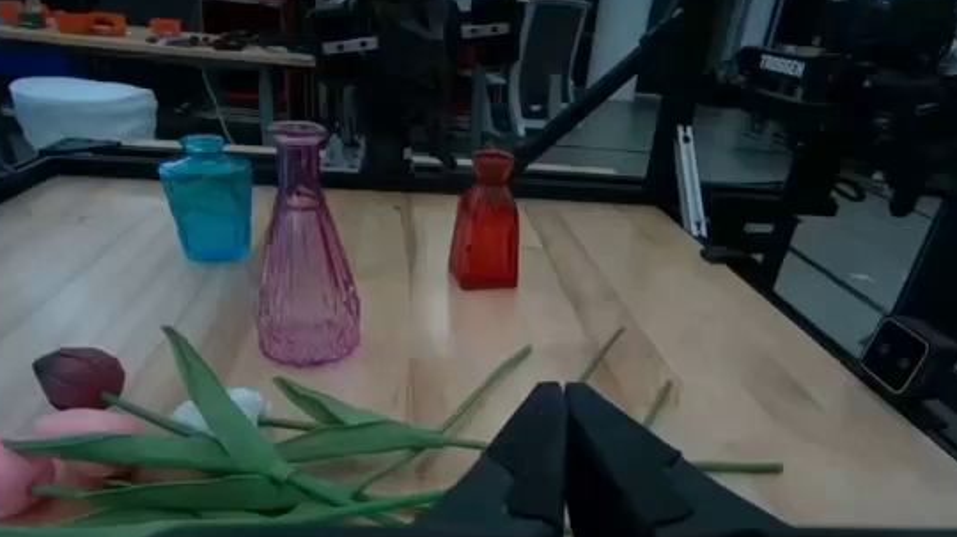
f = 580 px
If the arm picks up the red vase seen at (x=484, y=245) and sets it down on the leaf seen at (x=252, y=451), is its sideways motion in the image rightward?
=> No
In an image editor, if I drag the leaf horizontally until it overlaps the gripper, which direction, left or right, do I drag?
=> Right
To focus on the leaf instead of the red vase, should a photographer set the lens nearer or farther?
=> Nearer
